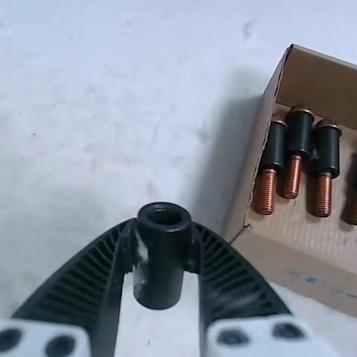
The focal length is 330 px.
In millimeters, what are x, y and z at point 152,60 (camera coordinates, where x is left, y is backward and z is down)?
(21, -278, -98)

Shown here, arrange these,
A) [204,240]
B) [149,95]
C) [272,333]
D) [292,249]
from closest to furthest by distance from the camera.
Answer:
[272,333] → [204,240] → [292,249] → [149,95]

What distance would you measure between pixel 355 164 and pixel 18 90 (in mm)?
255

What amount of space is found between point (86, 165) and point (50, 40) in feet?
0.402

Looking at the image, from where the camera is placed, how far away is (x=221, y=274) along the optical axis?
0.100m

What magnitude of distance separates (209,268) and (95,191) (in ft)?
0.418

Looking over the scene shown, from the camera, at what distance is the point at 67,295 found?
0.295 feet

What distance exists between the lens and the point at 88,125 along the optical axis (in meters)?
0.236

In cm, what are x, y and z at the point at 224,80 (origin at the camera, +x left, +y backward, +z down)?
(-3.9, -28.0, -8.2)

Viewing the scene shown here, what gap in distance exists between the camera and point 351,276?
16.5 centimetres

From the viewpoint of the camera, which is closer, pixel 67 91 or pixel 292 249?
pixel 292 249

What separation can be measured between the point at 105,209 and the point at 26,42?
161mm

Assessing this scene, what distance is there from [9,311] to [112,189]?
0.087m

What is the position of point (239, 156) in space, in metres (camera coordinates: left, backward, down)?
(-0.044, -0.243, -0.016)

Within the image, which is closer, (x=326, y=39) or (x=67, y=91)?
(x=67, y=91)

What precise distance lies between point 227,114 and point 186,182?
0.072 m

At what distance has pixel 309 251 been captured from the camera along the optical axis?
0.164 meters

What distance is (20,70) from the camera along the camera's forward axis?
25.2cm

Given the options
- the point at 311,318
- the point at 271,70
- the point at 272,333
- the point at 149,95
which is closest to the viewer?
the point at 272,333

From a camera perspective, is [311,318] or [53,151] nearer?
[311,318]

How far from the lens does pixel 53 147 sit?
0.224m

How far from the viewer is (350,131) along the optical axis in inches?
10.63

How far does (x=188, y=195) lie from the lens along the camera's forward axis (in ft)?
0.728
